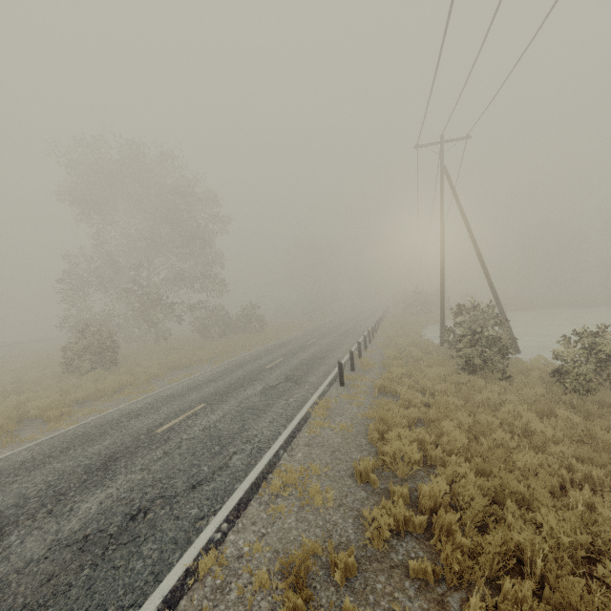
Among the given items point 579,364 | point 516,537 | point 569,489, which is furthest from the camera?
point 579,364

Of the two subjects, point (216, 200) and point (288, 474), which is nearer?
point (288, 474)

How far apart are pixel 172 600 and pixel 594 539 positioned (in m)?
5.82

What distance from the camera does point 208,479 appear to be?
6219 millimetres

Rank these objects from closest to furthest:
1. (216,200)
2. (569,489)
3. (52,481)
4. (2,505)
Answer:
(569,489) → (2,505) → (52,481) → (216,200)

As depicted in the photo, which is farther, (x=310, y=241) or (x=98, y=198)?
(x=310, y=241)

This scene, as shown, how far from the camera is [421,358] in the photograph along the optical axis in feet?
50.9

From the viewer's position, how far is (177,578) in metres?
4.09

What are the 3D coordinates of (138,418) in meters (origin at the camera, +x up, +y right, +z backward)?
(-3.66, -5.38, -9.88)

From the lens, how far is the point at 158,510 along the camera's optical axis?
212 inches

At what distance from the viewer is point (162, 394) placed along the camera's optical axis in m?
12.6

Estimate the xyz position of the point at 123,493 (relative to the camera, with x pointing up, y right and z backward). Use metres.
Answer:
(-3.62, -3.51, -5.89)

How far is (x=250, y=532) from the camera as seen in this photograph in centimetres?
497

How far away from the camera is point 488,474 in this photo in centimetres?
591

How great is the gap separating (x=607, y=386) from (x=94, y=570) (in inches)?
541

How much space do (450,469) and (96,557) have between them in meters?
6.03

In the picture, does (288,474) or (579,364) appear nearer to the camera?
(288,474)

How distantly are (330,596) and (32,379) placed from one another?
70.7 ft

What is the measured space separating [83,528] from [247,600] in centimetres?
314
